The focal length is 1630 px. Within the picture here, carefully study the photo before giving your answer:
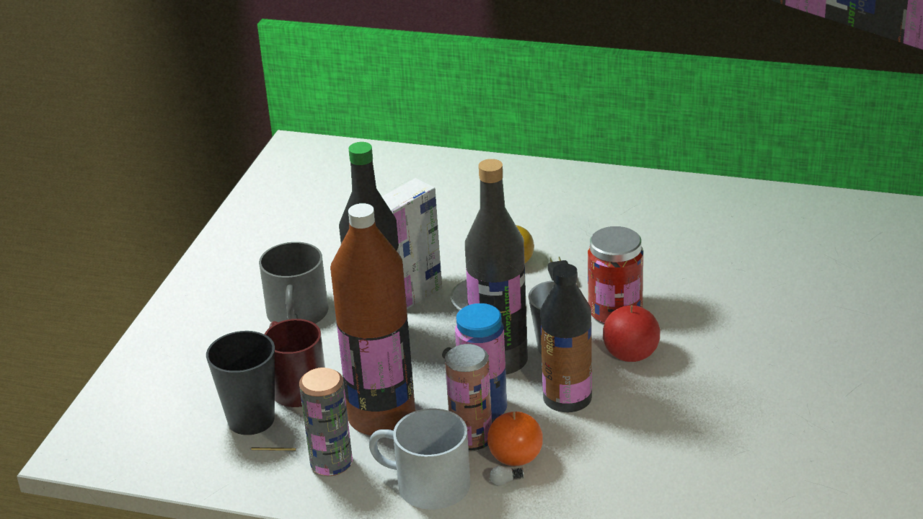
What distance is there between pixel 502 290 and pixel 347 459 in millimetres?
292

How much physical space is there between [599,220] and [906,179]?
46.6 cm

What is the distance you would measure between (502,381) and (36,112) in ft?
8.60

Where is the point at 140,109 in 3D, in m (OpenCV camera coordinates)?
(-0.849, -0.396, 4.307)

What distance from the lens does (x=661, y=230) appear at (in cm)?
241.7

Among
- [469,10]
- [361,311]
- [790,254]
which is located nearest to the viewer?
[361,311]

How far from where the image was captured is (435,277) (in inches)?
90.64

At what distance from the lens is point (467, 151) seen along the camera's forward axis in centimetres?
263.9

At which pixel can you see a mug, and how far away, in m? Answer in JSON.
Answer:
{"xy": [293, 282], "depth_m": 2.216}

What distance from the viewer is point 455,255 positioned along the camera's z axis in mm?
2390

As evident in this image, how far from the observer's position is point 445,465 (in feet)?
6.26

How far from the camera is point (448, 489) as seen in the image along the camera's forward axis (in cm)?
193.0

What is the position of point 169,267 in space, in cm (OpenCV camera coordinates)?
(-66.1, 1.9, 367.8)

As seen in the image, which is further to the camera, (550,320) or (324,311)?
(324,311)

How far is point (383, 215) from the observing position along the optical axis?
2.10m

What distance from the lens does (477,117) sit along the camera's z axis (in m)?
2.60

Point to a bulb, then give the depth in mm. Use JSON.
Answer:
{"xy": [505, 474], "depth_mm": 1960}

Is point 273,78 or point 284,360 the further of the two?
point 273,78

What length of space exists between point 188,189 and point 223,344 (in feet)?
6.38
